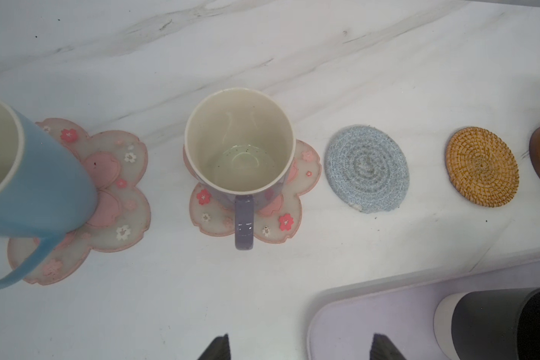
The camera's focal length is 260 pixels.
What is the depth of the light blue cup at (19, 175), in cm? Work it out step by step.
Actual span ≈ 10.7 cm
Edge pixels: (19, 113), (19, 280)
Span in the image = 280 − 113 = 167 px
Distance from the camera = focal length × actual span ÷ span in the image = 260 × 10.7 ÷ 167 = 16.7 cm
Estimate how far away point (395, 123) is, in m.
0.341
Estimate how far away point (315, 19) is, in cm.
36.2
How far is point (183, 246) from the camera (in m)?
0.259
